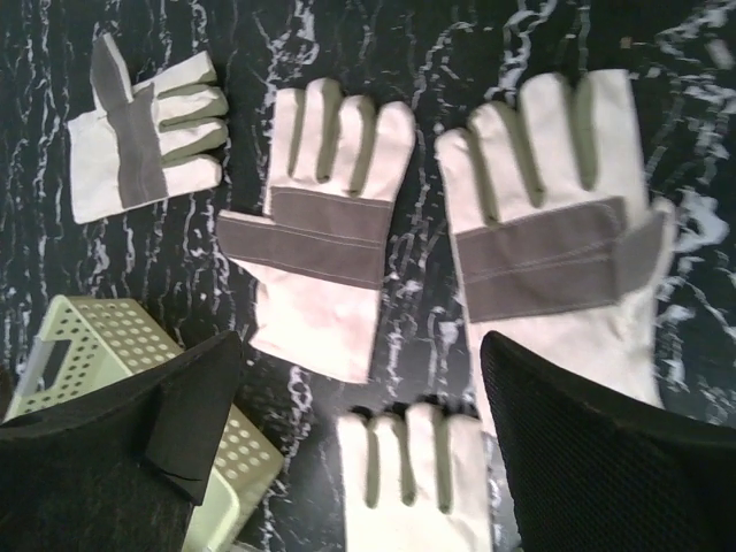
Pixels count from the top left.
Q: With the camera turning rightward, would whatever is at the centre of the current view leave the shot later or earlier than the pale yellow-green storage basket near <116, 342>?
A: later
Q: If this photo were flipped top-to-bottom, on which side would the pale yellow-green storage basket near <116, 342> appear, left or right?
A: left
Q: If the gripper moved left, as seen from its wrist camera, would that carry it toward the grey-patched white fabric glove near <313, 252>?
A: yes
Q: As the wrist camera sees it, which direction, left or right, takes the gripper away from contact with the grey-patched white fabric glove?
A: right
